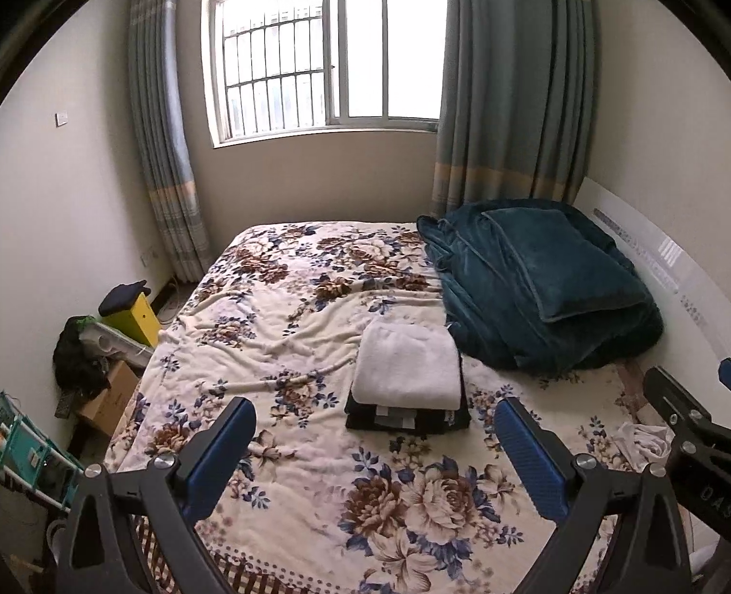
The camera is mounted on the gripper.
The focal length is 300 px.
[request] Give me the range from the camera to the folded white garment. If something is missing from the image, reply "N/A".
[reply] 651 mm
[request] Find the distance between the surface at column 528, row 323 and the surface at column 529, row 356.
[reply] 93 mm
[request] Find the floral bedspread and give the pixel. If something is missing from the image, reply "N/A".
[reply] column 285, row 323
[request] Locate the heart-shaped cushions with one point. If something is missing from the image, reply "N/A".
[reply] N/A
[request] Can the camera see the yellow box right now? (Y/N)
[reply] Y
